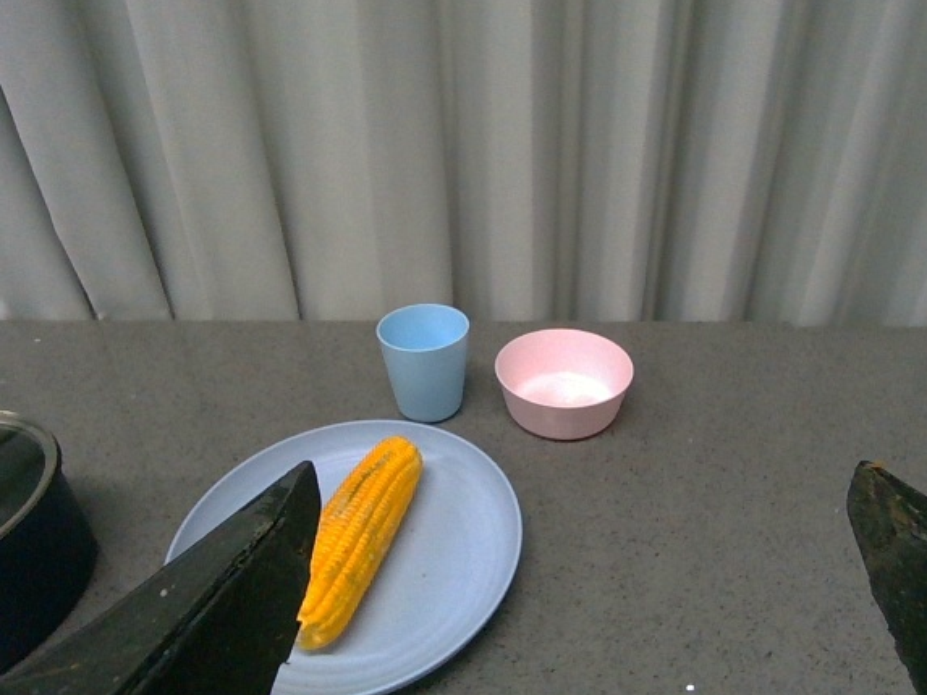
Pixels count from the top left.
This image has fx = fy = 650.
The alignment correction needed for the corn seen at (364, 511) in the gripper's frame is 4.2 inches to the left and 9.1 inches down.
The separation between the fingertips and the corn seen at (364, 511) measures 13.3 inches.
